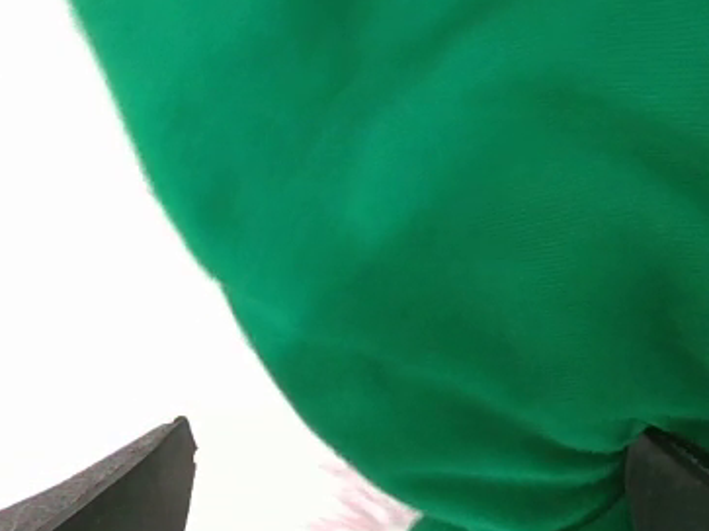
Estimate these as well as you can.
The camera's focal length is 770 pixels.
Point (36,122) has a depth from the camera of 16.4 centimeters.
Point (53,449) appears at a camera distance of 20.6 centimeters.
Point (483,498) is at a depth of 14.3 centimeters.
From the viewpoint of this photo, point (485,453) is 13.9 centimeters away.
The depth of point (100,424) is 19.7 centimeters.
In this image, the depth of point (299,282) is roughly 14.2 centimeters.
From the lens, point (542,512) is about 14.2 centimeters away.
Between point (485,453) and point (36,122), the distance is 11.2 centimeters.
